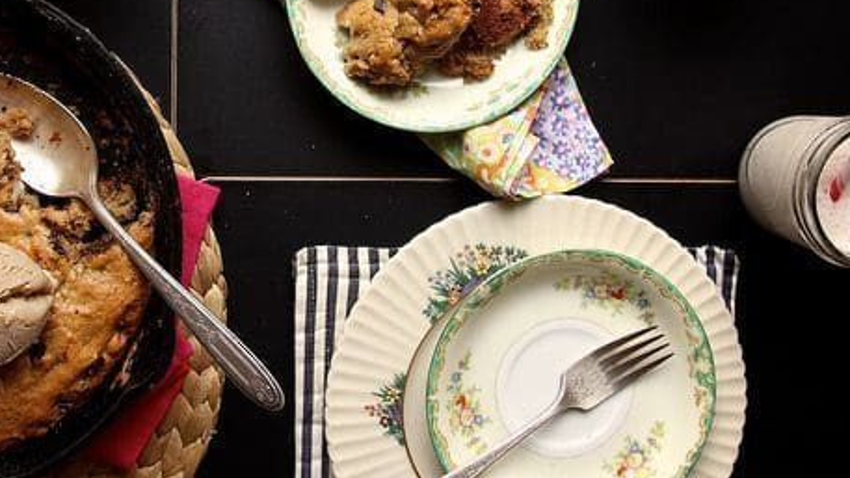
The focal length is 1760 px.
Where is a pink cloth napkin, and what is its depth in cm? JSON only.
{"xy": [166, 391], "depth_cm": 88.4}
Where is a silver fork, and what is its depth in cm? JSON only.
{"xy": [568, 397], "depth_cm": 91.3}
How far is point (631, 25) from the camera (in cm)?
96.2
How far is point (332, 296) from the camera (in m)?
0.94
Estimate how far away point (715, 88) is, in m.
0.96
